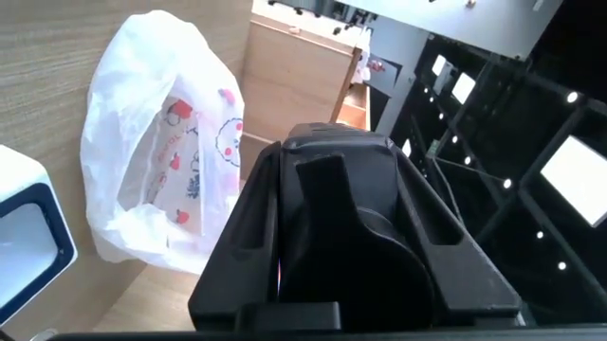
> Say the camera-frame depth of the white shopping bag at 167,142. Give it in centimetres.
50.4 cm
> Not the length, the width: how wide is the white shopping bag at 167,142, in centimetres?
19.8 cm
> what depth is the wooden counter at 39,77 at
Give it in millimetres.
261 mm
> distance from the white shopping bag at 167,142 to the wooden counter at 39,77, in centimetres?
24.6 cm
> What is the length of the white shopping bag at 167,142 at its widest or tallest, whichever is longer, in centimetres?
31.0 cm
